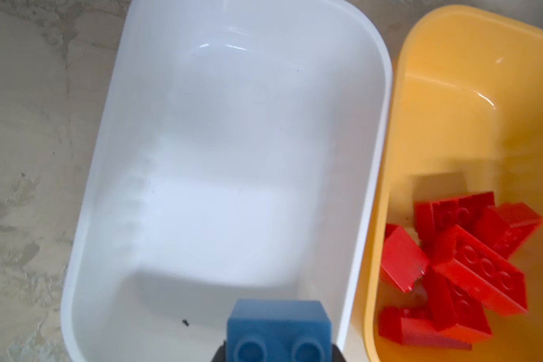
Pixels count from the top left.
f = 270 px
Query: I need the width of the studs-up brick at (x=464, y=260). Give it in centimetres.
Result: 3.8 cm
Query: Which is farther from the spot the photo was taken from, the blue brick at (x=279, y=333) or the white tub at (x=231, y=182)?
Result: the white tub
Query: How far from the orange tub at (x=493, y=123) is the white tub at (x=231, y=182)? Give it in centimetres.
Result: 24.9 cm
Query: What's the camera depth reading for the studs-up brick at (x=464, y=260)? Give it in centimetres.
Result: 19.0 cm
